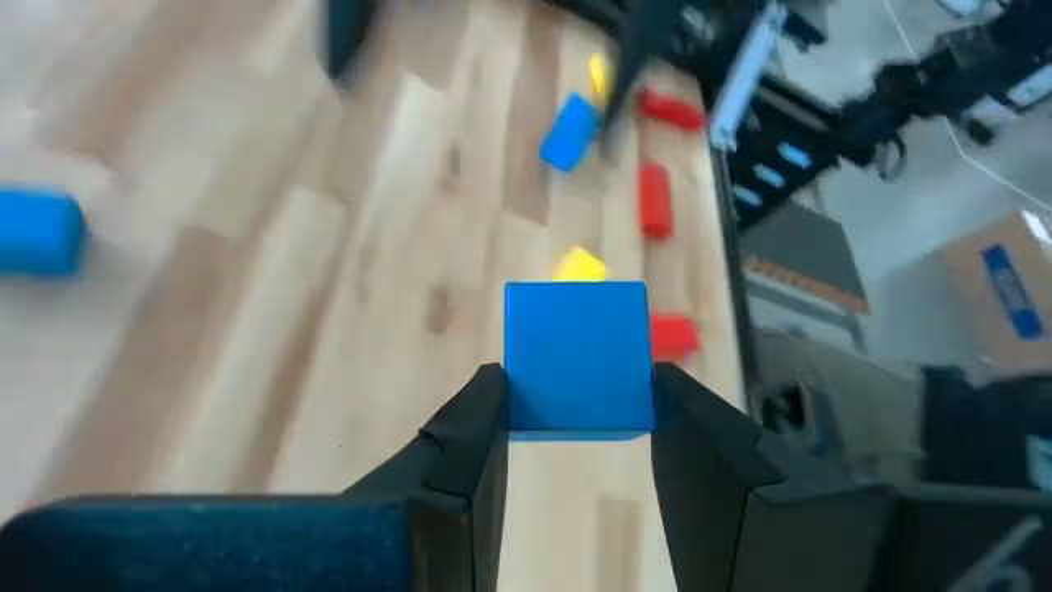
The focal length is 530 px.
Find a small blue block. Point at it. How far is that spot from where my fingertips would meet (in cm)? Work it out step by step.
Where the fingertips would meet: at (578, 394), depth ≈ 11.0 cm
Small blue block: at (576, 357), depth ≈ 10.5 cm
Ahead = object depth - fingertip depth = 10.5 - 11.0 = -0.5 cm
Right of the fingertips ≈ -0.1 cm
Down from the fingertips ≈ -0.8 cm
Total distance = √(ahead² + right² + down²) = √((-0.5)² + (-0.1)² + (-0.8)²) = 0.9 cm
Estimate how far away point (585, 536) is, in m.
0.319
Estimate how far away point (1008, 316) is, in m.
2.436
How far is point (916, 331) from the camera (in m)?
2.428
